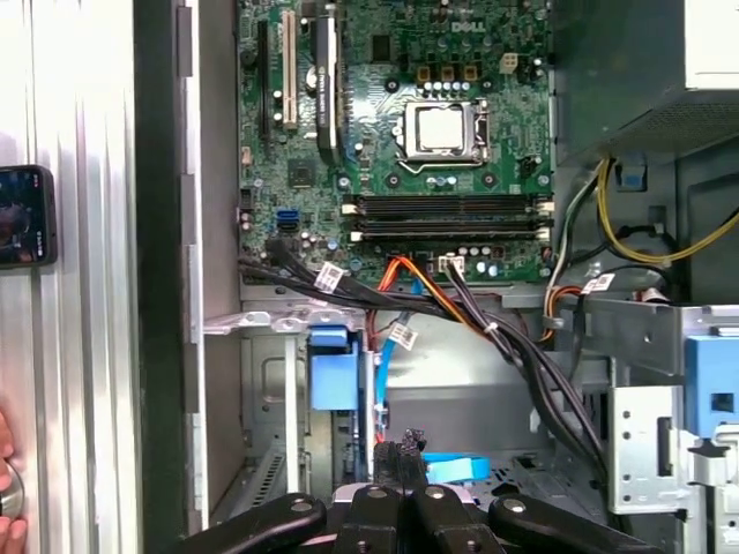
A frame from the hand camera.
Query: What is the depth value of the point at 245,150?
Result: about 34.8 cm
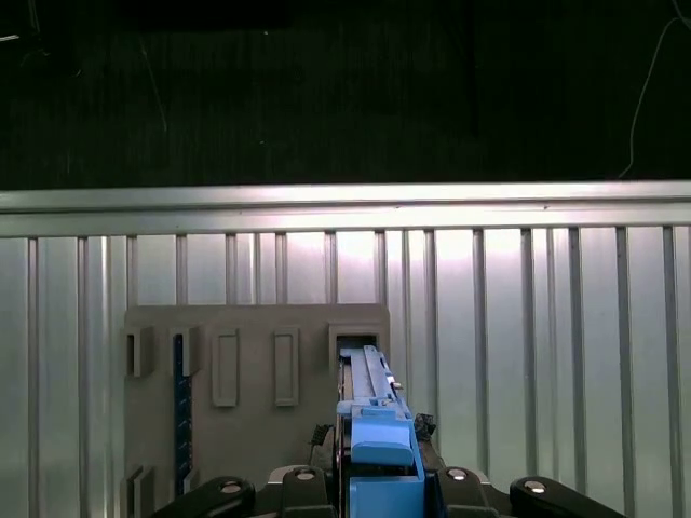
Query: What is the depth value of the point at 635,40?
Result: about 118.3 cm
